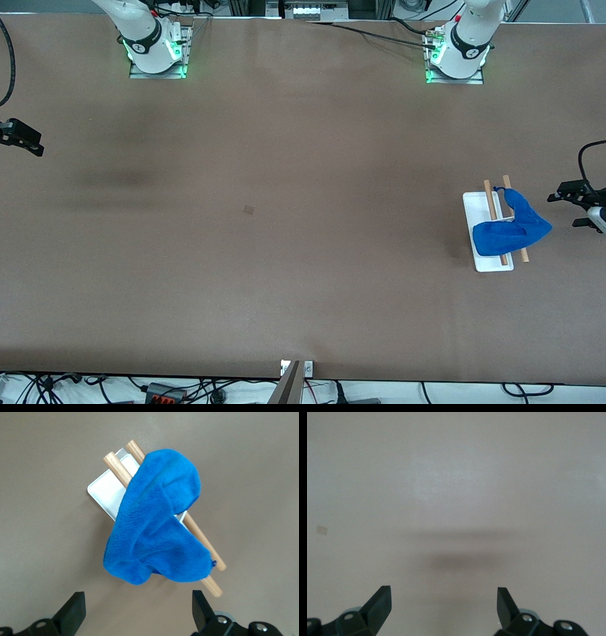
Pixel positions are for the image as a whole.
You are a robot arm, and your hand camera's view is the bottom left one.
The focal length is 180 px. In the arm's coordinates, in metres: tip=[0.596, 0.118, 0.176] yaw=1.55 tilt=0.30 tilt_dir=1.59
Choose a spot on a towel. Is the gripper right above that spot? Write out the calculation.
Towel: at (156, 528)
Going straight down, the gripper lands at: (127, 571)
Gap right in the image ≈ 0.026 m
Gap up in the image ≈ 0.058 m
Image right, in the arm's axes = (cos(yaw), sin(yaw)) = (cos(1.55), sin(1.55)) = (0.021, 1.000)
Image up, in the arm's axes = (-sin(yaw), cos(yaw)) = (-1.000, 0.021)
Move = gap right × image right + gap up × image up = 0.026 × (0.021, 1.000) + 0.058 × (-1.000, 0.021) = (-0.057, 0.027) m
New position = tip + move = (0.596, 0.118) + (-0.057, 0.027) = (0.539, 0.145) m
Length of the move = √((-0.057)² + 0.027²) = 0.063 m
Lined up (within 0.02 m)? 0.063 ≥ 0.02, so no
